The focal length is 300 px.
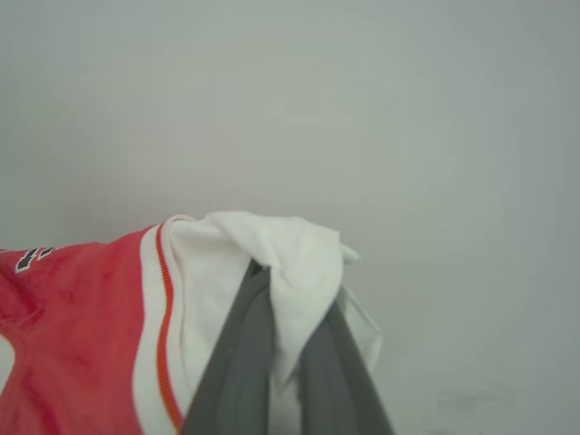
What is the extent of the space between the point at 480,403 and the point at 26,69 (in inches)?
28.87

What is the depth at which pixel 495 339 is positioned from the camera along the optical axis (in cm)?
37.1

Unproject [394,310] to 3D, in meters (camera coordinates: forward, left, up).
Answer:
(0.377, -0.132, -0.117)

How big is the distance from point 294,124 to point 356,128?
6.1cm

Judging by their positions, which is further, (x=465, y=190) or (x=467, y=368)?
(x=467, y=368)

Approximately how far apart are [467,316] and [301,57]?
13.81 inches

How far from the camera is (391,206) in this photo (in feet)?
1.039

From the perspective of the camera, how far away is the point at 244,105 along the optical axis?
29.4cm

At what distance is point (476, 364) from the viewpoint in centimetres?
39.5

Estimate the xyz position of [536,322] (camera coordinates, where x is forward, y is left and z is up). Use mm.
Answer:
(351, -294, -126)

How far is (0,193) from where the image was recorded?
1.320ft

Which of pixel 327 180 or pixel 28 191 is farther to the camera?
pixel 28 191

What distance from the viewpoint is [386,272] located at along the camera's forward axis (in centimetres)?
35.3

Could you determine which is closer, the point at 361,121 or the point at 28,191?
the point at 361,121

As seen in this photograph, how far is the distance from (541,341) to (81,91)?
616mm

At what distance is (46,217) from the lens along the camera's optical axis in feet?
1.336

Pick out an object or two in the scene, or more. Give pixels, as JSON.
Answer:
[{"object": "garment", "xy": [48, 315]}]

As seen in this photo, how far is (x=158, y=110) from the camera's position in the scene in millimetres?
310
